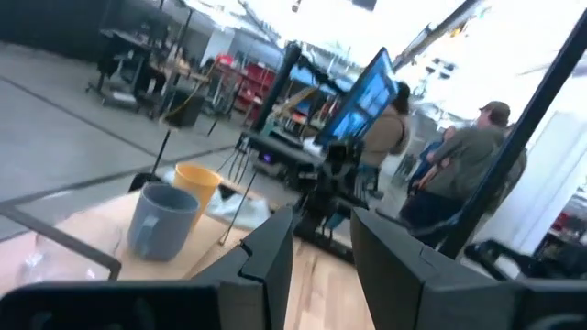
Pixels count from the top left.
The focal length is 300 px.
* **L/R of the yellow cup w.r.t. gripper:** left
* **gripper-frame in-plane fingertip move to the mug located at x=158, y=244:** left: 8.0 in, down: 7.3 in
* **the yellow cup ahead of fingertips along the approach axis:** 13.8 in
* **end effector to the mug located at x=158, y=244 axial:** 10.0 in
